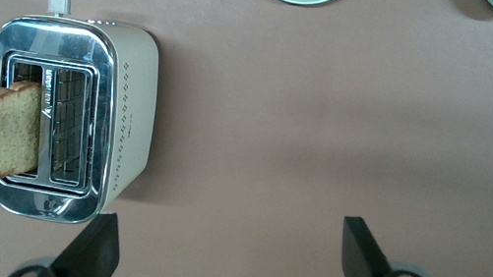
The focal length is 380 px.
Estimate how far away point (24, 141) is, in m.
0.453
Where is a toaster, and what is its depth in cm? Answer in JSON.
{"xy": [95, 67], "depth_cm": 43.9}
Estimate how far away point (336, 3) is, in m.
0.583
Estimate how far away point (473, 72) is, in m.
0.584
